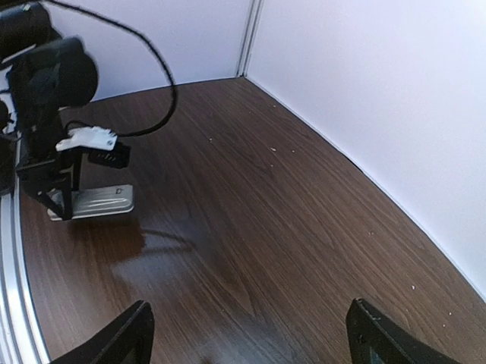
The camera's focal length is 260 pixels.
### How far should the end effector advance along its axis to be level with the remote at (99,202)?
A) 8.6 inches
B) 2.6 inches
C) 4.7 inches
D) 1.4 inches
A

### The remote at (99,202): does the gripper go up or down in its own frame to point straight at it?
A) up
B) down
B

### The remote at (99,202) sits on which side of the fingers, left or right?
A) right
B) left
B

